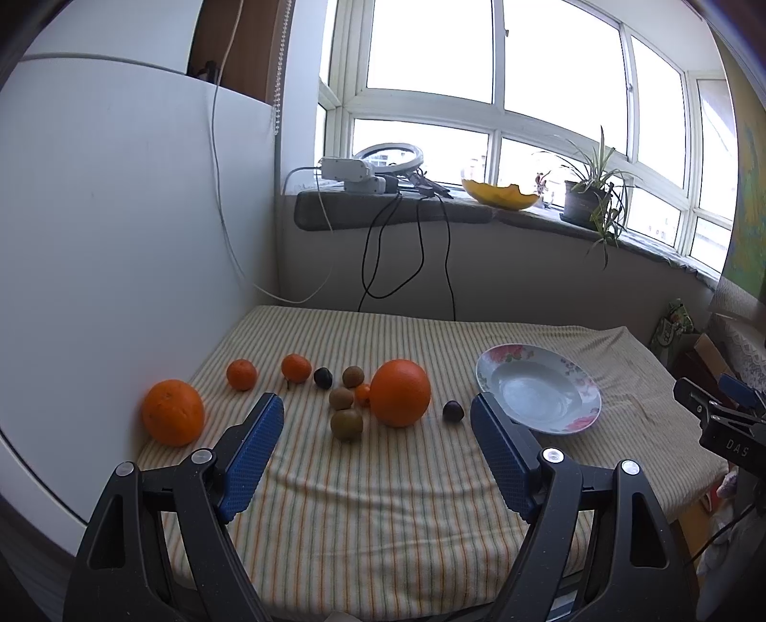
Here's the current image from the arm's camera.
Input: If the arm must approach the big orange @ x=400, y=387 from the side without crossing over the small fruit @ x=240, y=372 in the image, should it come from the left or right?
Output: right
Input: To set a block down between the big orange @ x=400, y=387 and the small fruit @ x=240, y=372 in the image, which side of the big orange @ x=400, y=387 should it go on, right or left?
Output: left
